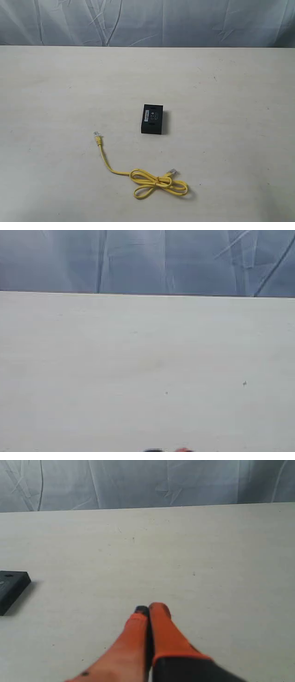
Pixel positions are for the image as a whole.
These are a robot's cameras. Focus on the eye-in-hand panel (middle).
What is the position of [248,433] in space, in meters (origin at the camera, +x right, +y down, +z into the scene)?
(0.093, 0.086, 0.419)

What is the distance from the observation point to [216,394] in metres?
0.474

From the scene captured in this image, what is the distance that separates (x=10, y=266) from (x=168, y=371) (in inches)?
17.58

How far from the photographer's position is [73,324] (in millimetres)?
616

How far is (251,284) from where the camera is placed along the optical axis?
2.729 feet

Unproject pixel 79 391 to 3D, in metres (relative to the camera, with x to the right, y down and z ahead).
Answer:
(-0.070, 0.053, 0.482)

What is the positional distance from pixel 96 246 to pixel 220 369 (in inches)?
15.47

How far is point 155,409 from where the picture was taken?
45.3 centimetres

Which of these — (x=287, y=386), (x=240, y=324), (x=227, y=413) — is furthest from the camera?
(x=240, y=324)

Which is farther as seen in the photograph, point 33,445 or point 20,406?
point 20,406

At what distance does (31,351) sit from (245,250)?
43.0cm

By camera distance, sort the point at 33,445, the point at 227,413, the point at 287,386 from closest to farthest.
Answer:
the point at 33,445
the point at 227,413
the point at 287,386

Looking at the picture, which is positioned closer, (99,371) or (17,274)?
(99,371)

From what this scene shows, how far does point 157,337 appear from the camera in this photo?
0.586 m

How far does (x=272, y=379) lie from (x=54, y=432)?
0.239m

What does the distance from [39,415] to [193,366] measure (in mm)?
180

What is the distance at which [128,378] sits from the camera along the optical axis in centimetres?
50.2

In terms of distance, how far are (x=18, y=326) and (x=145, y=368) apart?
7.75 inches

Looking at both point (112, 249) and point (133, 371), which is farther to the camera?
point (112, 249)

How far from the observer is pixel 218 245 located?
0.803 meters

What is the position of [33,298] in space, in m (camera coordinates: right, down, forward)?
(-0.168, -0.062, 0.694)

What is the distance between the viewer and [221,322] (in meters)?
0.623

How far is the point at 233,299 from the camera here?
0.688 metres
